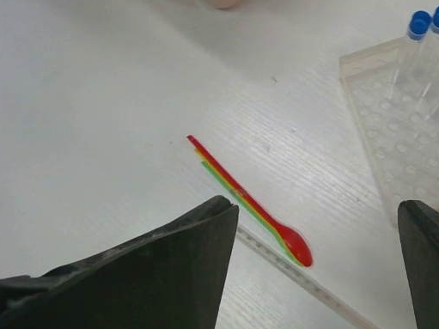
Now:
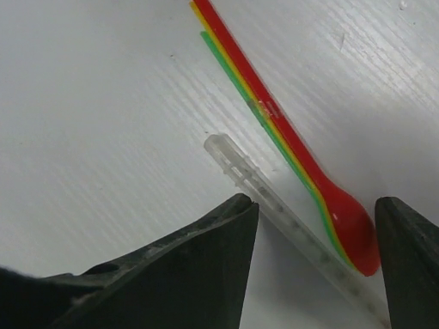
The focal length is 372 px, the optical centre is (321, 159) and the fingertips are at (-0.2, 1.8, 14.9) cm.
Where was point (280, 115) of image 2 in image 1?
[247, 194]
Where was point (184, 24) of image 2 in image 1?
[190, 158]
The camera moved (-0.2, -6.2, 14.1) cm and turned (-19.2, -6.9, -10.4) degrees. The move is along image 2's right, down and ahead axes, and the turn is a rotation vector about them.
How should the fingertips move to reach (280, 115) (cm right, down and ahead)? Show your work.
In image 1: (247, 194)
Lens distortion: small
With the camera's turn undone = (247, 194) rotated by (19.2, 6.9, 10.4) degrees = (298, 58)
Parallax in y = 58 - 115 = -57 px
Pixels from centre = 58 - 159 = -101 px
Depth = (focal length * move down - pixels from centre * move ahead) / parallax = (372 * (-6.2) - (-101) * 14.1) / (-57) = (-2306.4 - (-1424.1)) / (-57) = -882.3 / (-57) = 15.5 cm
Right of the camera = (x - centre x) * depth / focal length = (280 - 321) * 15.5 / 372 = -1.7 cm
Down from the camera = (y - centre y) * depth / focal length = (115 - 159) * 15.5 / 372 = -1.8 cm
From the fingertips = (right, down, depth) - fingertips = (-1.7, -1.8, 15.5) - (-0.2, 1.8, 14.9) = (-1.5, -3.6, 0.6) cm
Would closing now pinch that exact spot? no
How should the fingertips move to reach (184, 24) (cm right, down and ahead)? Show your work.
In image 1: (190, 158)
Lens distortion: small
With the camera's turn undone = (190, 158) rotated by (19.2, 6.9, 10.4) degrees = (246, 10)
Parallax in x = 246 - 184 = 62 px
Pixels from centre = 246 - 321 = -75 px
Depth = (focal length * move right - pixels from centre * move ahead) / parallax = (372 * (-0.2) - (-75) * 14.1) / 62 = (-74.4 - (-1057.5)) / 62 = 983.1 / 62 = 15.9 cm
Right of the camera = (x - centre x) * depth / focal length = (184 - 321) * 15.9 / 372 = -5.9 cm
Down from the camera = (y - centre y) * depth / focal length = (24 - 159) * 15.9 / 372 = -5.8 cm
From the fingertips = (right, down, depth) - fingertips = (-5.9, -5.8, 15.9) - (-0.2, 1.8, 14.9) = (-5.7, -7.6, 1.0) cm
Would closing now pinch that exact spot? no
